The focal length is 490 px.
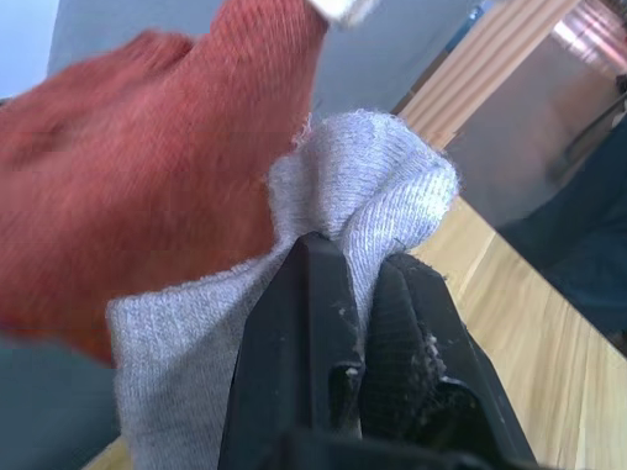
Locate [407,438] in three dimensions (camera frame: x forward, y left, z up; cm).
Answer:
(6.4, -1.2, -2.7)

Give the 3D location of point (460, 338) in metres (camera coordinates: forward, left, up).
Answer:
(0.068, -0.021, -0.014)

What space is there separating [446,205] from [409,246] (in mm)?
12

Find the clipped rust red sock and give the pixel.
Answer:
[125,170]

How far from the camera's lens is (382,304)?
8.0 cm

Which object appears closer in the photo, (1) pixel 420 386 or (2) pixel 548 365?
(1) pixel 420 386

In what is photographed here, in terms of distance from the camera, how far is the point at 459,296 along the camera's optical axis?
1.179 ft

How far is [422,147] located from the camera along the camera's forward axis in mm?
103

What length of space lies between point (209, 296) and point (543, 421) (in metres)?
0.328

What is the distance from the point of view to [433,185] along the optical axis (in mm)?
94

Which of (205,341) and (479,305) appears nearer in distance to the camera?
(205,341)

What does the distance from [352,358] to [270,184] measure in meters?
0.058

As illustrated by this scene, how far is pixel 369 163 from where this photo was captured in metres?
0.099

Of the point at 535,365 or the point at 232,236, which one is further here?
the point at 535,365

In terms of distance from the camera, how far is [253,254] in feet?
0.366

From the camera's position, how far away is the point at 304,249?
0.081 m

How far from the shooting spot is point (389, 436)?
0.218 ft
